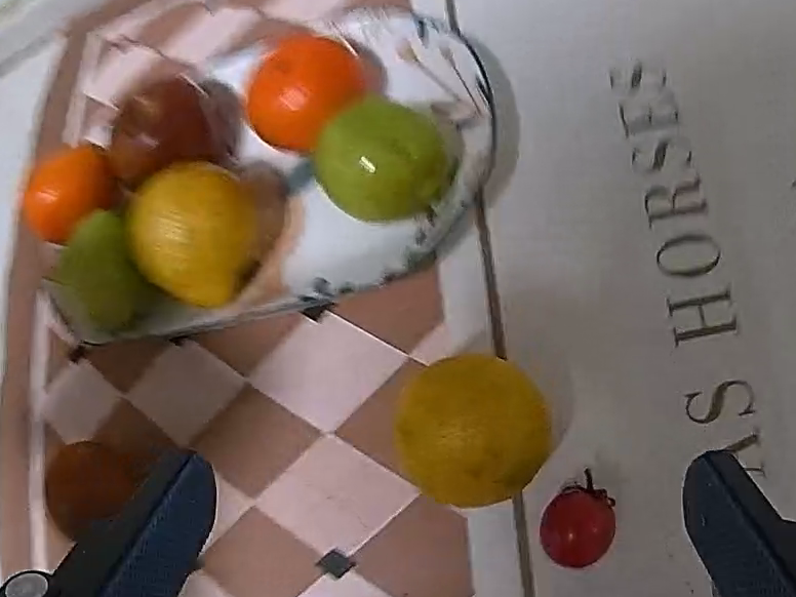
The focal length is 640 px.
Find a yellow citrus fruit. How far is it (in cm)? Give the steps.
Location: (471, 420)
Edge pixels: (397, 445), (549, 415)
Size in pixels = √((549 − 397)² + (445 − 415)²) = 155 px
True size ≈ 5.5 cm
Distance from the camera = focal length × true size / size in pixels = 640 × 5.5 / 155 = 22.7 cm
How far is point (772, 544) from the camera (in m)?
0.077
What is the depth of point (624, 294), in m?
0.262
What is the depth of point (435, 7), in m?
0.339
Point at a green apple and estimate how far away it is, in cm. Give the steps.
Location: (380, 156)
Edge pixels: (324, 189), (439, 132)
Size in pixels = √((439 − 324)² + (189 − 132)²) = 128 px
True size ≈ 5.3 cm
Distance from the camera = focal length × true size / size in pixels = 640 × 5.3 / 128 = 26.5 cm
